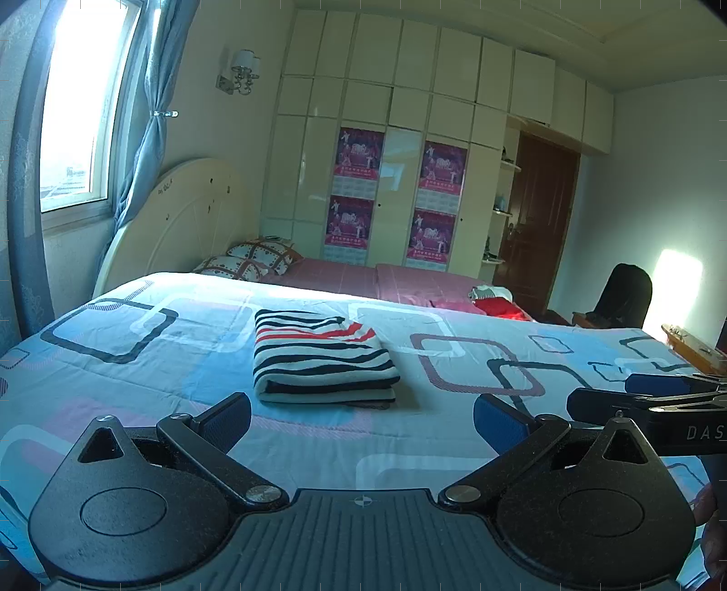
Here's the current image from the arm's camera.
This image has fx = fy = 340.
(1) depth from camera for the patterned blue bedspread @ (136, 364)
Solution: Somewhere near 19.1 inches.
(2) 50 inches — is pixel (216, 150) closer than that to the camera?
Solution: no
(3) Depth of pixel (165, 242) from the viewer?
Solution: Approximately 52.7 inches.
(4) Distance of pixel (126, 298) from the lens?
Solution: About 27.5 inches from the camera.
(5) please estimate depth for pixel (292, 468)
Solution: Estimated at 14.6 inches.
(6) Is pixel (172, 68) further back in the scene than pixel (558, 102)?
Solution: no
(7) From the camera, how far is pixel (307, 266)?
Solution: Roughly 94.3 inches.
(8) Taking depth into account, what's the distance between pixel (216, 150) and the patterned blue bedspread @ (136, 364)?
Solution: Approximately 70.1 inches.
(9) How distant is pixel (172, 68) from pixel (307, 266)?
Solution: 64.8 inches or so.
